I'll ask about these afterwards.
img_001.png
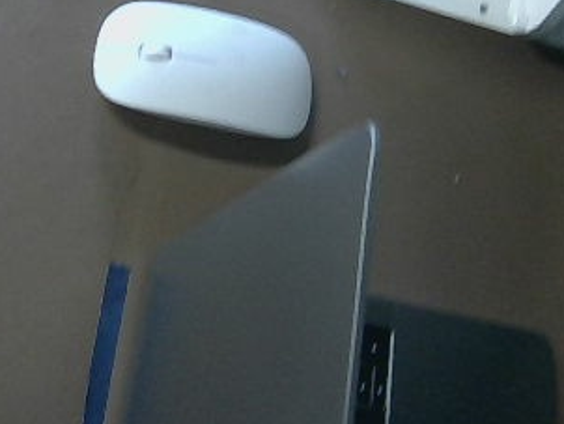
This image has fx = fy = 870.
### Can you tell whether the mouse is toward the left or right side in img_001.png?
left

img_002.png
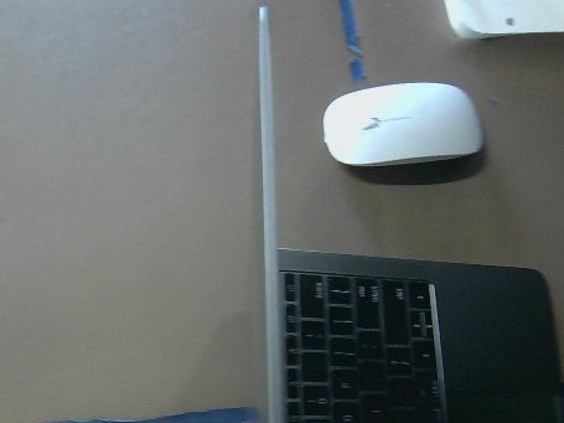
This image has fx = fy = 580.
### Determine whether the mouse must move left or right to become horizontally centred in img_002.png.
left

